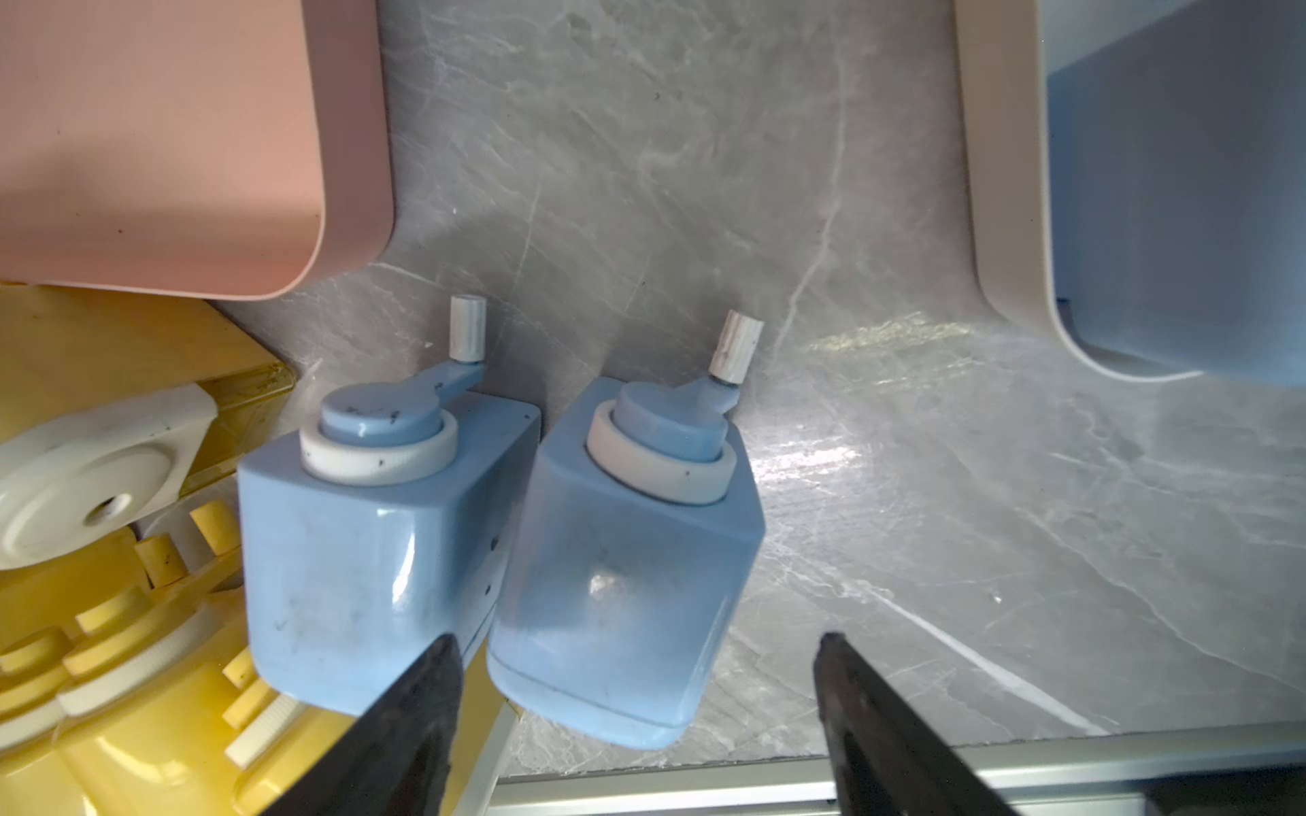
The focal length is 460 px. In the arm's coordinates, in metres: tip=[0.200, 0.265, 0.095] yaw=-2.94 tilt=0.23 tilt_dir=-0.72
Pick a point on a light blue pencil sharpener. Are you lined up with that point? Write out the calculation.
Light blue pencil sharpener: pixel (637, 542)
Going straight down, the gripper lands at: (645, 642)
Error right in the image ≈ -0.003 m
Error up in the image ≈ 0.022 m
Image right, in the arm's axes = (cos(yaw), sin(yaw)) = (cos(-2.94), sin(-2.94)) = (-0.980, -0.200)
Image up, in the arm's axes = (-sin(yaw), cos(yaw)) = (0.200, -0.980)
Move = error right × image right + error up × image up = -0.003 × (-0.980, -0.200) + 0.022 × (0.200, -0.980) = (0.007, -0.021) m
Target = tip + move = (0.200, 0.265) + (0.007, -0.021) = (0.207, 0.244) m
Distance to move = √(0.007² + (-0.021)²) = 0.022 m
Lined up (within 0.02 m)? 0.022 ≥ 0.02, so no
